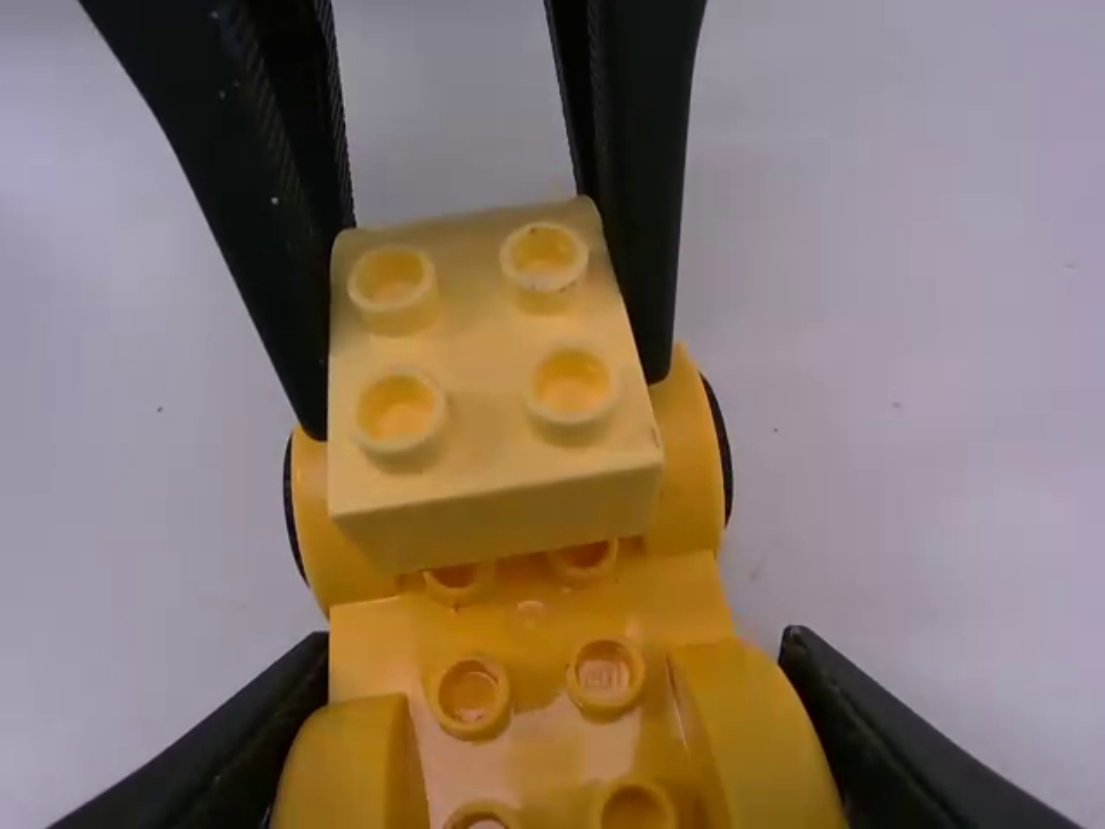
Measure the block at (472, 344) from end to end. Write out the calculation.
Physical size ≈ 4.0 cm
Opposite edges: (452, 220), (507, 554)
Size in pixels = √((507 - 452)² + (554 - 220)²) = 338 px
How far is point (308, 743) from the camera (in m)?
0.073
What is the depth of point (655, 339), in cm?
7.9
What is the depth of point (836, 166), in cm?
16.3
